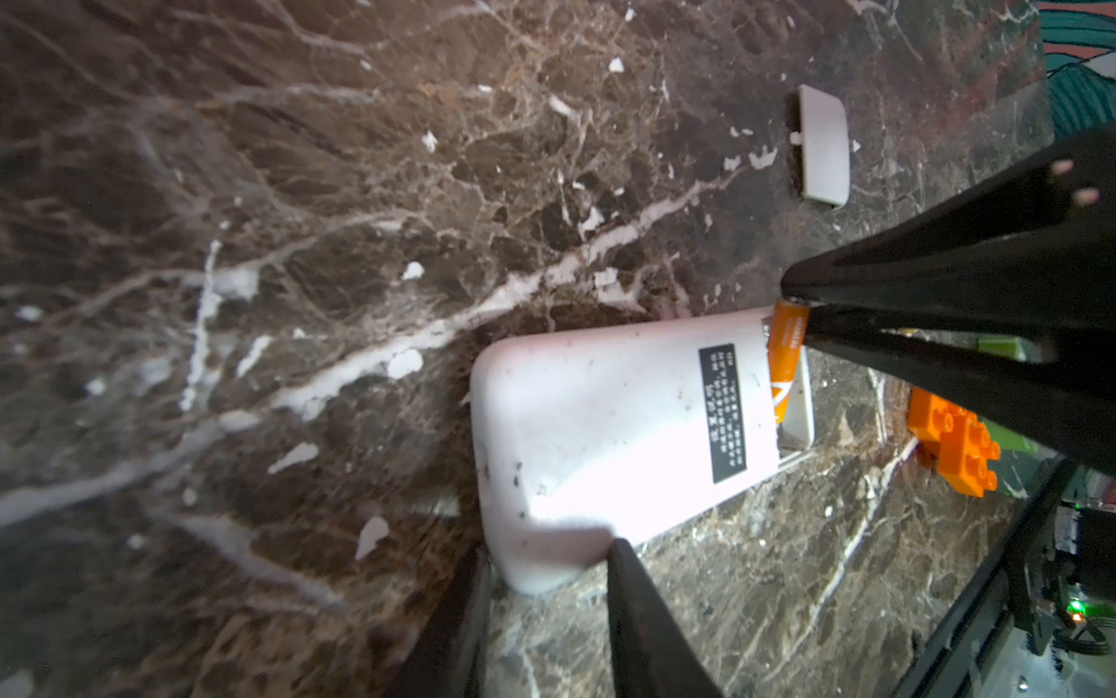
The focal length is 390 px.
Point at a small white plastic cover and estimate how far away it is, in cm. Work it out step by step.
Location: (823, 110)
Edges: (823, 92), (827, 202)
Size in the image = sqrt((827 - 823)^2 + (202 - 92)^2) = 110 px
Real size: about 4.9 cm
Depth = focal length * real size / size in the image = 390 * 4.9 / 110 = 17.4 cm
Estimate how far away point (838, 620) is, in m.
0.174
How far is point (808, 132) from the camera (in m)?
0.176
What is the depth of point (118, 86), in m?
0.071
